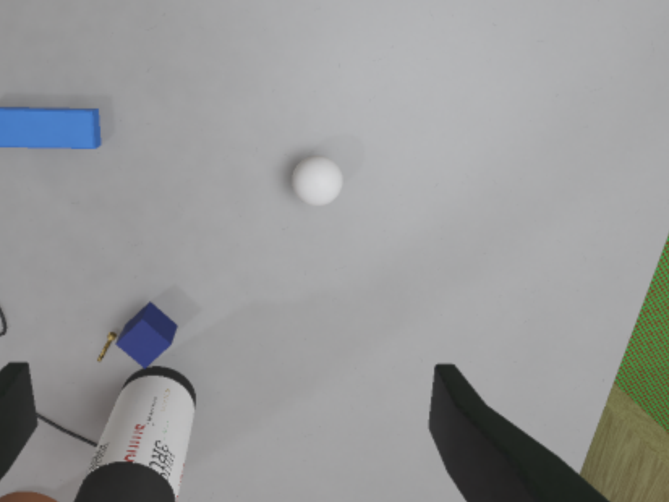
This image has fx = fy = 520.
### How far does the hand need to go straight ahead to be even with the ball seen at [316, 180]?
About 0.264 meters.

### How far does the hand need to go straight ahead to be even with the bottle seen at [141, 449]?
About 0.196 meters.

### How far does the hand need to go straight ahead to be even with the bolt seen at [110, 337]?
About 0.291 meters.

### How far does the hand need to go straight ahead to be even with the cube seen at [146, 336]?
About 0.267 meters.

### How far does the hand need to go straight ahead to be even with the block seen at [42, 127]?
About 0.281 meters.

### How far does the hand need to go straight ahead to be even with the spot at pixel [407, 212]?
About 0.304 meters.

